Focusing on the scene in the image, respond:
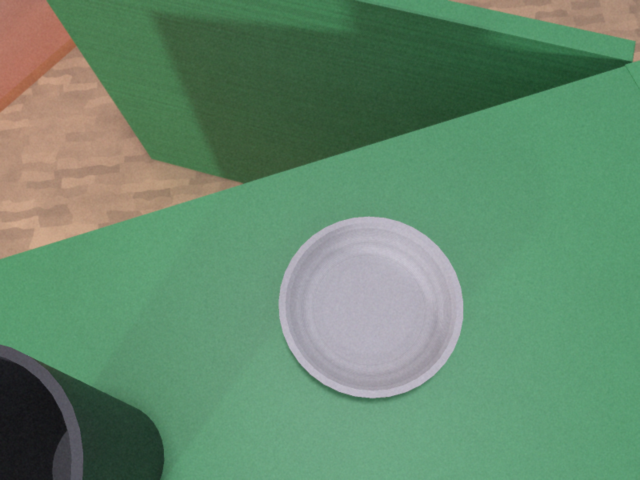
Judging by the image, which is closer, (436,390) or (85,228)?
(436,390)

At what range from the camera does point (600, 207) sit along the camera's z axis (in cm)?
28.5

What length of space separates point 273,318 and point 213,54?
240 millimetres

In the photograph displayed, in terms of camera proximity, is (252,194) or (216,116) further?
(216,116)

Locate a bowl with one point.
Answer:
(370, 307)

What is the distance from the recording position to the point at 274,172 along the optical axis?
0.599 metres

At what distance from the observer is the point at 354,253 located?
0.274 meters

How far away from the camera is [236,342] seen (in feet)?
0.877

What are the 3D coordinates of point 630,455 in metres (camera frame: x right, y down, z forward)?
(0.134, 0.093, 0.248)

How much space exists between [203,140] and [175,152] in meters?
0.066

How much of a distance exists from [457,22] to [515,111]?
64 mm

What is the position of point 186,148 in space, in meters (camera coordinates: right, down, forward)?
(-0.141, -0.097, 0.607)

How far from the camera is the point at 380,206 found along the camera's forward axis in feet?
0.944

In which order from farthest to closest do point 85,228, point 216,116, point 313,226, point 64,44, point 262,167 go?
1. point 64,44
2. point 85,228
3. point 262,167
4. point 216,116
5. point 313,226

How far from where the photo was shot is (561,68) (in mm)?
333

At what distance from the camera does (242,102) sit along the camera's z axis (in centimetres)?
48.0

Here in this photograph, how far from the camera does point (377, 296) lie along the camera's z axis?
0.882 feet

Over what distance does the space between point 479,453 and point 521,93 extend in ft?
0.743
